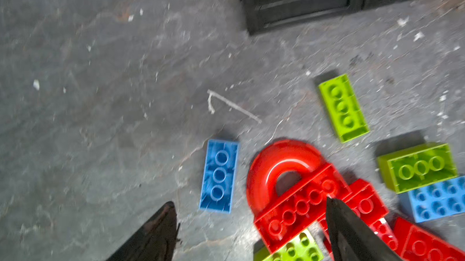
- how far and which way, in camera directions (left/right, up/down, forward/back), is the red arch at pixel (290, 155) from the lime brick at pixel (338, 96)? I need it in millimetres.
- Left 56 mm, down 59 mm, back 11 mm.
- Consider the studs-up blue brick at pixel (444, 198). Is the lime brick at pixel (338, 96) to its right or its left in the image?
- Left.
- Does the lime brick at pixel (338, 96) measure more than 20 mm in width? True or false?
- True.
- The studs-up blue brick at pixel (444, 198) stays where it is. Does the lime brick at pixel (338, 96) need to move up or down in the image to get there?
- Down.
